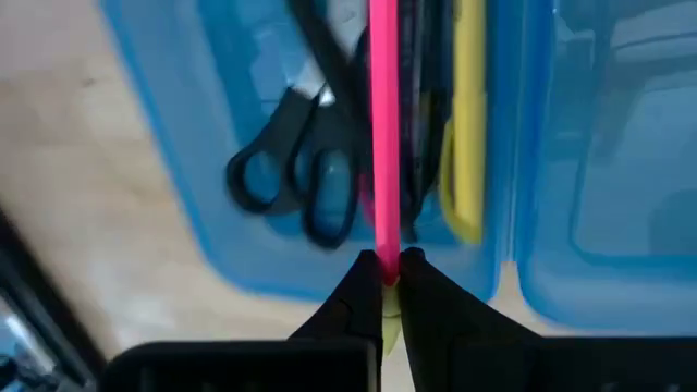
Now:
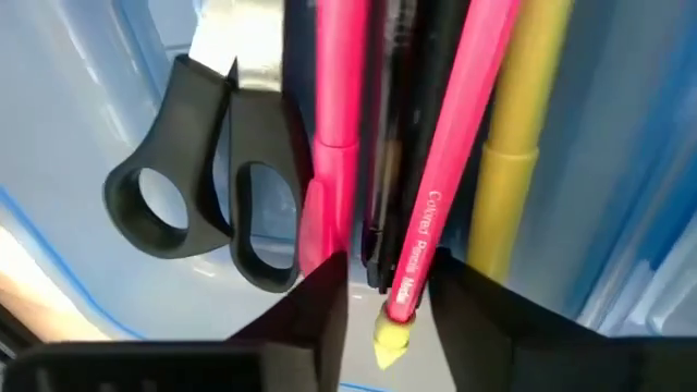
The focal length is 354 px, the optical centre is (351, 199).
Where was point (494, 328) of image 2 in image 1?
on the gripper
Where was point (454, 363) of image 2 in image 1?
on the gripper
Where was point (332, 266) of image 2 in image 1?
on the gripper
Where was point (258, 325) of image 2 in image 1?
on the gripper
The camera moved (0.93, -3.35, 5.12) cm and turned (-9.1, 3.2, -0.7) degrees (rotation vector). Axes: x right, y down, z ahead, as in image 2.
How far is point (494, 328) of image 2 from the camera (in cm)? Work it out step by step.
In image 1: it moves with the camera, so can't triangulate
Depth ≈ 6.5 cm
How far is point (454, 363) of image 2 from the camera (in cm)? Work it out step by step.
In image 1: it moves with the camera, so can't triangulate
Depth ≈ 8.4 cm
